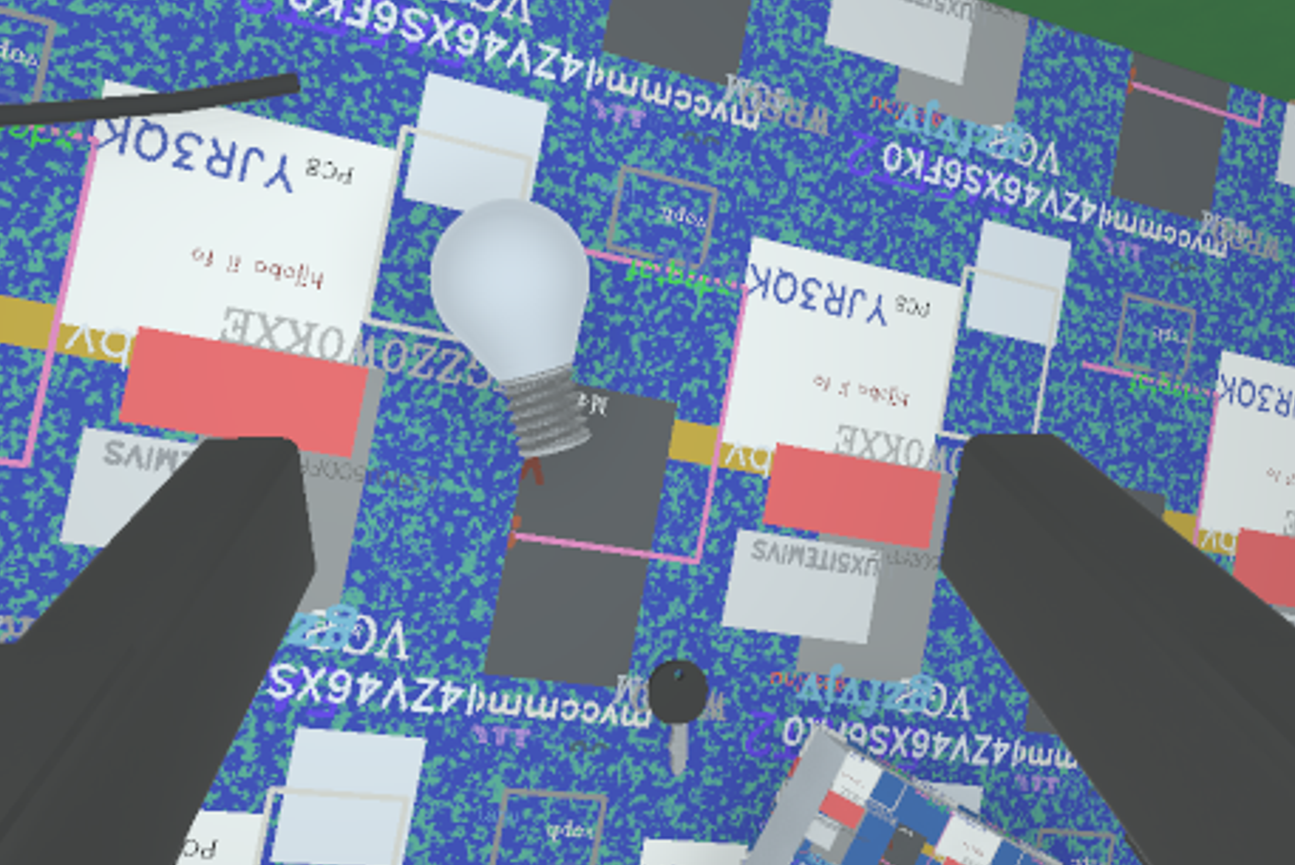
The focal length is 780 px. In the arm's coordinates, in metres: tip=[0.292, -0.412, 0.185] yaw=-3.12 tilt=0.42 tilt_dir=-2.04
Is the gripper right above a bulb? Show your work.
Bulb: pixel (519, 313)
Where the gripper would land: (490, 409)
Offset right in the image ≈ 0.003 m
Offset up in the image ≈ 0.032 m
Image right, in the arm's axes = (cos(yaw), sin(yaw)) = (cos(-3.12), sin(-3.12)) = (-1.000, -0.022)
Image up, in the arm's axes = (-sin(yaw), cos(yaw)) = (0.022, -1.000)
Move = offset right * image right + offset up * image up = 0.003 * (-1.000, -0.022) + 0.032 * (0.022, -1.000) = (-0.002, -0.032) m
Goal = tip + move = (0.292, -0.412) + (-0.002, -0.032) = (0.290, -0.444) m
Distance to move = sqrt((-0.002)^2 + (-0.032)^2) = 0.032 m
Lined up (within 0.02 m)? 0.032 >= 0.02, so no
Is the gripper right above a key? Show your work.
Key: pixel (678, 701)
Where the gripper would land: (490, 409)
Offset right in the image ≈ 0.070 m
Offset up in the image ≈ -0.111 m
Image right, in the arm's axes = (cos(yaw), sin(yaw)) = (cos(-3.12), sin(-3.12)) = (-1.000, -0.022)
Image up, in the arm's axes = (-sin(yaw), cos(yaw)) = (0.022, -1.000)
Move = offset right * image right + offset up * image up = 0.070 * (-1.000, -0.022) + (-0.111) * (0.022, -1.000) = (-0.072, 0.109) m
Goal = tip + move = (0.292, -0.412) + (-0.072, 0.109) = (0.220, -0.303) m
Distance to move = sqrt((-0.072)^2 + 0.109^2) = 0.131 m
Lined up (within 0.02 m)? 0.131 >= 0.02, so no
